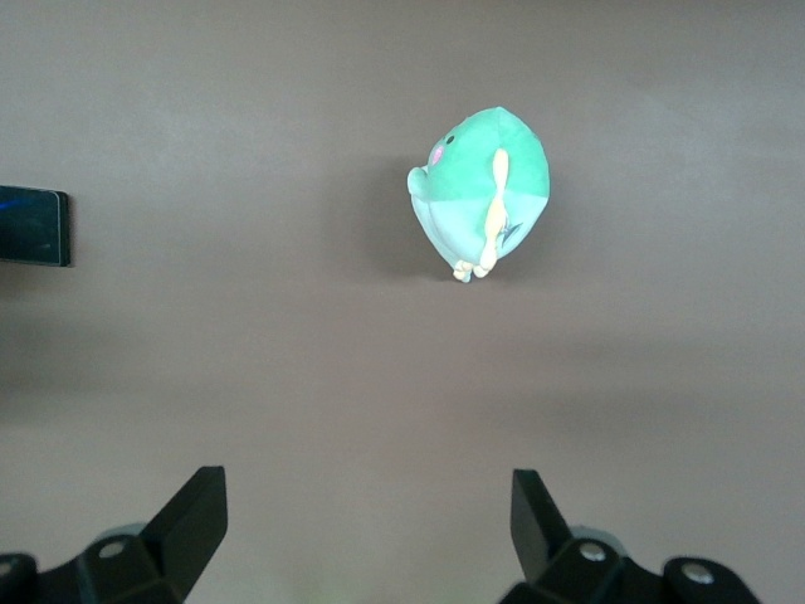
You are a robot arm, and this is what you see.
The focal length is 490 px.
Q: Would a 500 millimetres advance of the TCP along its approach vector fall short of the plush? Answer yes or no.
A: No.
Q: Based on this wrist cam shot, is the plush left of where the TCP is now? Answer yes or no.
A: No.
